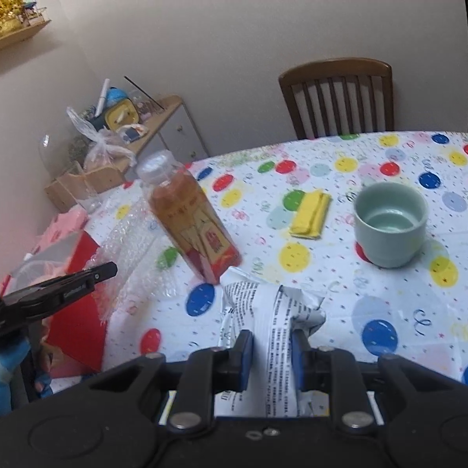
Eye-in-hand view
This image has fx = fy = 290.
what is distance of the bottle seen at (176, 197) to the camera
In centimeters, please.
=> 30.5 centimeters.
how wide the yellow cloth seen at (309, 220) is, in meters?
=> 0.042 meters.
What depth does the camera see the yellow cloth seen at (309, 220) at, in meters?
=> 0.408 meters.
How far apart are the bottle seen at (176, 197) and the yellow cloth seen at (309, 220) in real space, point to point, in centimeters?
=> 18.9 centimeters.
